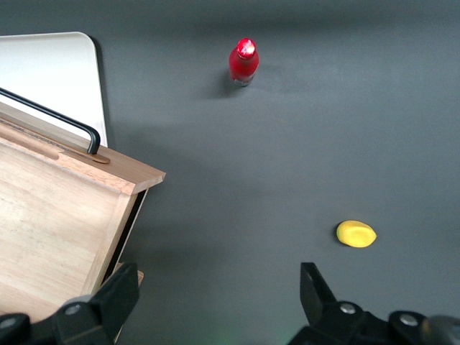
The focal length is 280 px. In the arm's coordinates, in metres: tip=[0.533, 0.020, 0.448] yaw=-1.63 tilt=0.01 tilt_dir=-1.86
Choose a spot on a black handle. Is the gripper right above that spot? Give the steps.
Black handle: at (95, 143)
Where the gripper would land: (227, 169)
Error right in the image ≈ -0.161 m
Error up in the image ≈ 0.067 m
Image right, in the arm's axes = (cos(yaw), sin(yaw)) = (cos(-1.63), sin(-1.63)) = (-0.059, -0.998)
Image up, in the arm's axes = (-sin(yaw), cos(yaw)) = (0.998, -0.059)
Move = error right · image right + error up · image up = -0.161 · (-0.059, -0.998) + 0.067 · (0.998, -0.059) = (0.076, 0.157) m
New position = tip + move = (0.533, 0.020) + (0.076, 0.157) = (0.609, 0.177) m
Length of the move = √(0.076² + 0.157²) = 0.174 m
Lined up (within 0.02 m)? 0.174 ≥ 0.02, so no
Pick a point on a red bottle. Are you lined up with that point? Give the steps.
Red bottle: at (243, 60)
Where the gripper would land: (227, 169)
Error right in the image ≈ 0.032 m
Error up in the image ≈ 0.192 m
Image right, in the arm's axes = (cos(yaw), sin(yaw)) = (cos(-1.63), sin(-1.63)) = (-0.059, -0.998)
Image up, in the arm's axes = (-sin(yaw), cos(yaw)) = (0.998, -0.059)
Move = error right · image right + error up · image up = 0.032 · (-0.059, -0.998) + 0.192 · (0.998, -0.059) = (0.190, -0.043) m
New position = tip + move = (0.533, 0.020) + (0.190, -0.043) = (0.723, -0.023) m
Length of the move = √(0.190² + (-0.043)²) = 0.195 m
Lined up (within 0.02 m)? 0.195 ≥ 0.02, so no
